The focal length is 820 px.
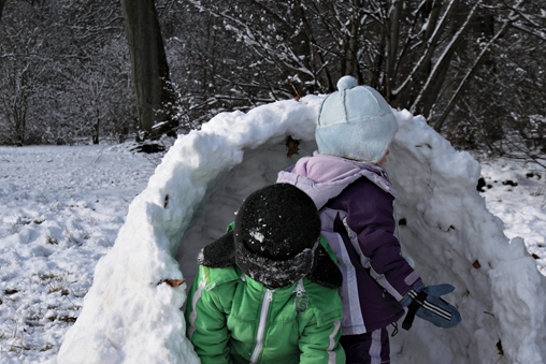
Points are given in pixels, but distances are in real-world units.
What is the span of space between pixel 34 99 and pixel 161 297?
74.1 feet

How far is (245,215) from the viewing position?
259cm

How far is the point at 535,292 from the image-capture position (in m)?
3.08

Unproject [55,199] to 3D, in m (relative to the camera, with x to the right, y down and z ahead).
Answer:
(-2.38, 0.19, 8.88)

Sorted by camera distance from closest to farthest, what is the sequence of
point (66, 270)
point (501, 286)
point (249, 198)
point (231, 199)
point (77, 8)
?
1. point (249, 198)
2. point (501, 286)
3. point (231, 199)
4. point (66, 270)
5. point (77, 8)

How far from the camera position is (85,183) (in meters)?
10.4

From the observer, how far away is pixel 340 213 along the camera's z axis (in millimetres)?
3016

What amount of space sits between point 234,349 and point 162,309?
31 centimetres

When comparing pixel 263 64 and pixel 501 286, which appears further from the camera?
pixel 263 64

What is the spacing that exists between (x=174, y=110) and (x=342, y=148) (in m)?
7.33

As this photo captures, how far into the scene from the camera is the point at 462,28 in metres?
7.28

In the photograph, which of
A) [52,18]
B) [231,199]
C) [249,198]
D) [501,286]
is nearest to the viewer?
[249,198]

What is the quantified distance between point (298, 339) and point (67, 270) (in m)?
3.76

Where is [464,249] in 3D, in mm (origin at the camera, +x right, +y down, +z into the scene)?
(790, 280, 3408)

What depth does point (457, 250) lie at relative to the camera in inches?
137

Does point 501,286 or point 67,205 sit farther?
point 67,205

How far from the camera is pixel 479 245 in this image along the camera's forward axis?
10.8 ft

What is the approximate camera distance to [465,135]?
983 centimetres

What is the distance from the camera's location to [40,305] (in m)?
5.23

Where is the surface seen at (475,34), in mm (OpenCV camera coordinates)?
(2178, -1583, 8965)

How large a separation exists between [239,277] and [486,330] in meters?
1.18

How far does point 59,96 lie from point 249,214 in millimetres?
22295

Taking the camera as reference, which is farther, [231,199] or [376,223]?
[231,199]
